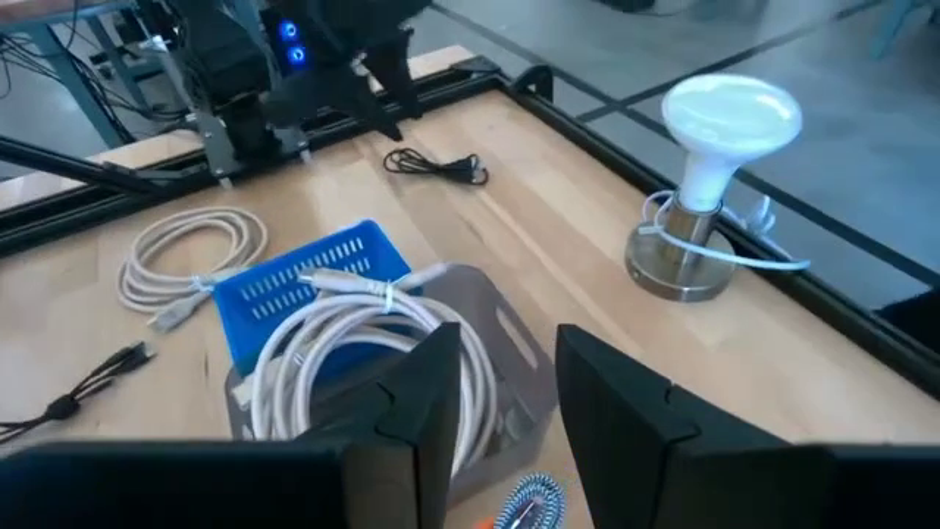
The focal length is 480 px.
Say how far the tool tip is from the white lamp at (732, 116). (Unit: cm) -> About 31.5 cm
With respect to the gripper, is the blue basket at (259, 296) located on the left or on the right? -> Left
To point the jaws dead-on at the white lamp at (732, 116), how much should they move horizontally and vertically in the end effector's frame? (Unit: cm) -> Right: 17.7 cm / up: 3.3 cm
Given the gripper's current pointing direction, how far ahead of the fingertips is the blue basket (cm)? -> About 29.8 cm
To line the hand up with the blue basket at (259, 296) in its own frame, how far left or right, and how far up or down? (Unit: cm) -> Left: 20.1 cm / down: 12.5 cm
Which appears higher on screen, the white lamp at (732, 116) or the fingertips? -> The white lamp at (732, 116)
